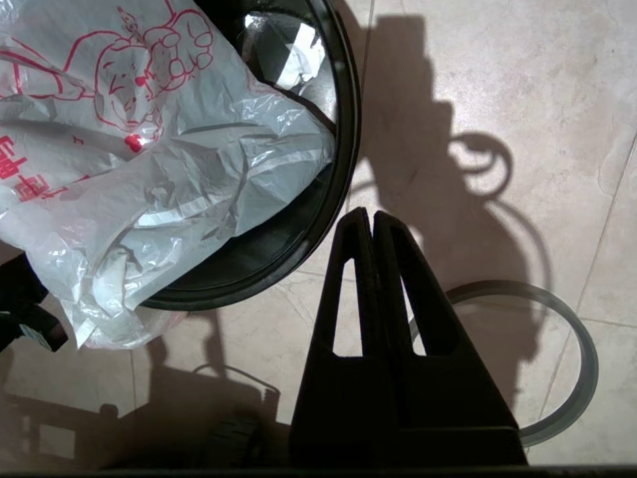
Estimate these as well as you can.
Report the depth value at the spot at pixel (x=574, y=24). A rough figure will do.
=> Around 42 centimetres.
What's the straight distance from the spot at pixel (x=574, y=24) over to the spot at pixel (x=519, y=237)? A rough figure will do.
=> Around 23 centimetres.
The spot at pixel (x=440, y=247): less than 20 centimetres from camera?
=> no
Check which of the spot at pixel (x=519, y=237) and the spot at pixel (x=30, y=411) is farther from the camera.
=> The spot at pixel (x=30, y=411) is further.
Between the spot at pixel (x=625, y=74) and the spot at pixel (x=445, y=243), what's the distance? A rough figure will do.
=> I get 26 centimetres.
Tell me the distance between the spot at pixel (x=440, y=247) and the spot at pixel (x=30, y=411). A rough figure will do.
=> 76 centimetres or so.
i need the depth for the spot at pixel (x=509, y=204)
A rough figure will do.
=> Roughly 49 centimetres from the viewpoint.
